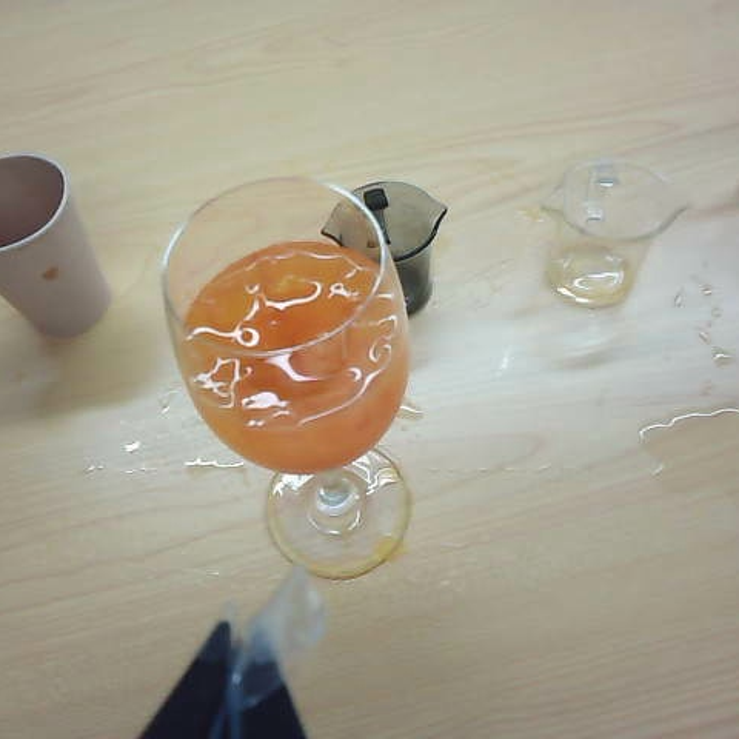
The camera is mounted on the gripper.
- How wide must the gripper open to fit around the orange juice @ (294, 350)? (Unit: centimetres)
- About 7.3 cm
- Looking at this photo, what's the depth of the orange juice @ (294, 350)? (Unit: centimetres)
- About 19.5 cm
